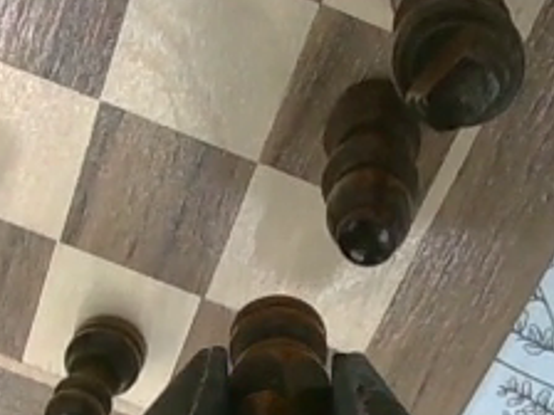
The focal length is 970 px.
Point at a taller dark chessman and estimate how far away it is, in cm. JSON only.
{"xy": [456, 35], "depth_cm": 11.0}
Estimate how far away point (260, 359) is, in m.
0.15
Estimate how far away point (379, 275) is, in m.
0.18
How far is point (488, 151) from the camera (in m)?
0.17
